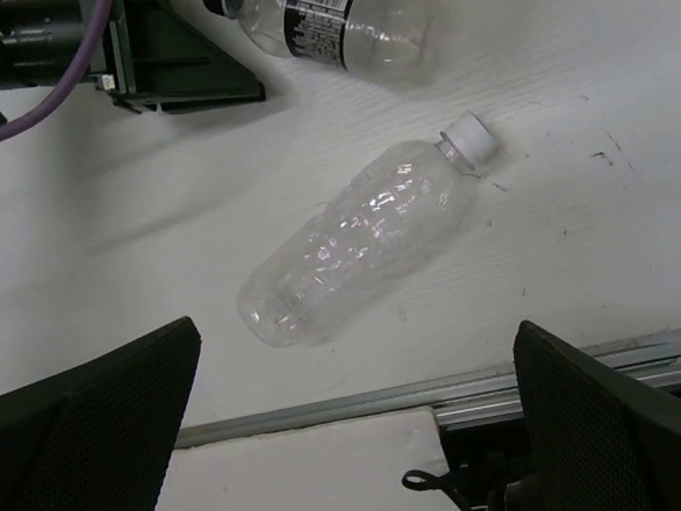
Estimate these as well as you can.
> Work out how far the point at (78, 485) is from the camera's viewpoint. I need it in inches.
3.7 in.
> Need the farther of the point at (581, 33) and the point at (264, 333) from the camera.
The point at (264, 333).
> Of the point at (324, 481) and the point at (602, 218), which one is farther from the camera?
The point at (324, 481).
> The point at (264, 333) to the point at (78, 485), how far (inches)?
14.2 in.
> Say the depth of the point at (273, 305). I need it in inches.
17.4 in.
